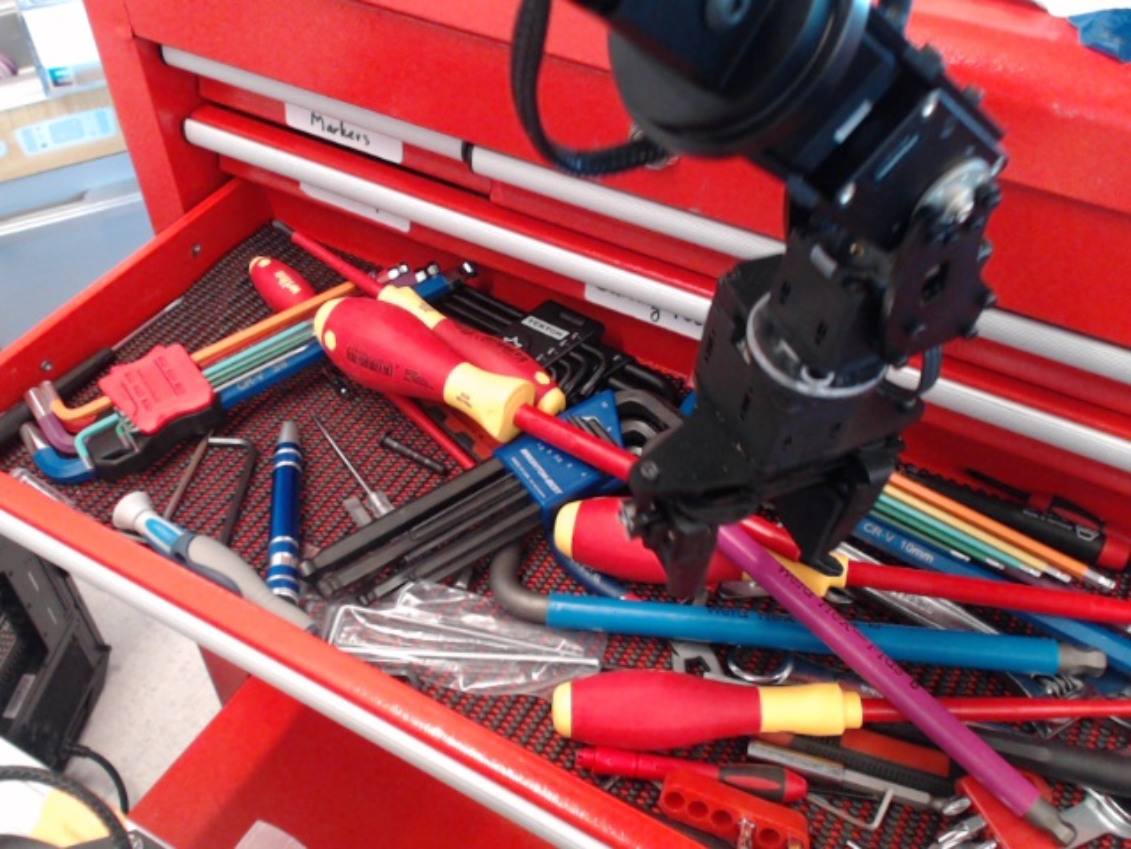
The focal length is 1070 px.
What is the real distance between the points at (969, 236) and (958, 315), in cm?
3.6
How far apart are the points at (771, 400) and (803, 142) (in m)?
0.109
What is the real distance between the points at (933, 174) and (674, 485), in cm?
12.3
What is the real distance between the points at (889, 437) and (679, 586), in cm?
8.3
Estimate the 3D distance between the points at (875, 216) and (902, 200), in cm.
0.6
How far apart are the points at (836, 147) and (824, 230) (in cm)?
6.0
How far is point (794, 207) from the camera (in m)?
0.275
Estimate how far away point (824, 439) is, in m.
0.316
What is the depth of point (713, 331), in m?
0.324
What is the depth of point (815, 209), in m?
0.281
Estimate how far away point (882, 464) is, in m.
0.344
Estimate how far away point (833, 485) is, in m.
0.361
